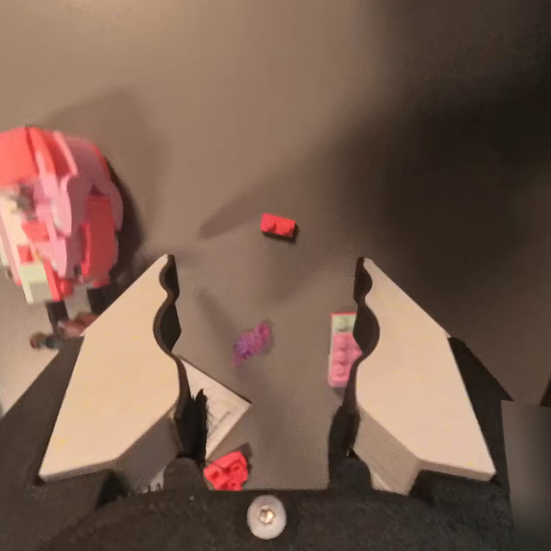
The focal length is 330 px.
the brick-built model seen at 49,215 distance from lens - 5.2 in
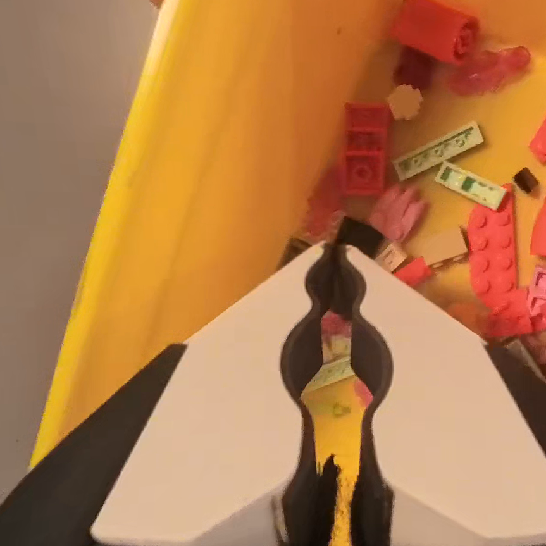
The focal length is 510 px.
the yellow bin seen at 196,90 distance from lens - 4.7 in
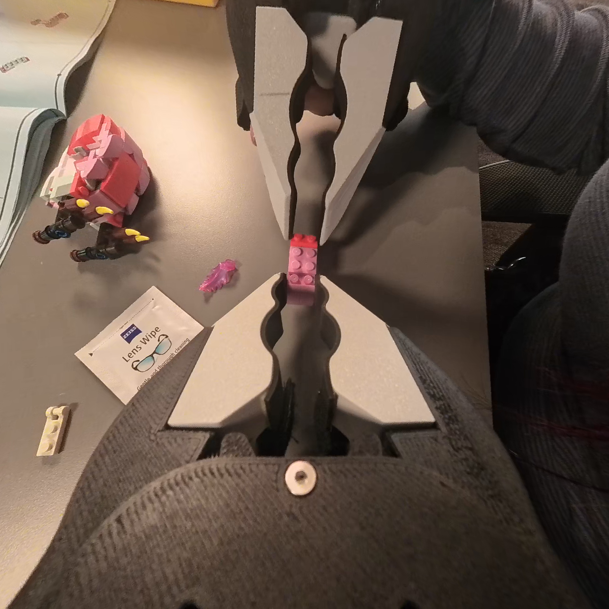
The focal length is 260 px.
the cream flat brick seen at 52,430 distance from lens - 5.0 in
